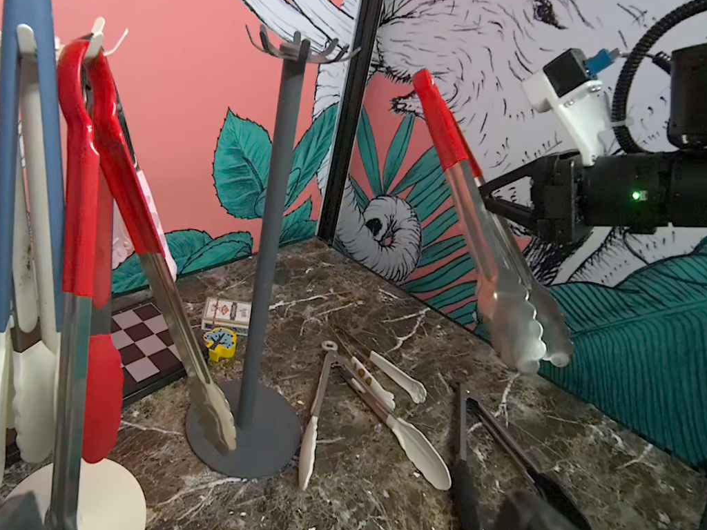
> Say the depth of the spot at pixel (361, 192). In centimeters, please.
105 cm
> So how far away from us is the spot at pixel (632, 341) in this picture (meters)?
0.79 m
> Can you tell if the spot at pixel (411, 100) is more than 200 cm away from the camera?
no
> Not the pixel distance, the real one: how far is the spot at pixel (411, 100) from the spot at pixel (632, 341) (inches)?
20 in
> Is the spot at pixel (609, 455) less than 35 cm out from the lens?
no
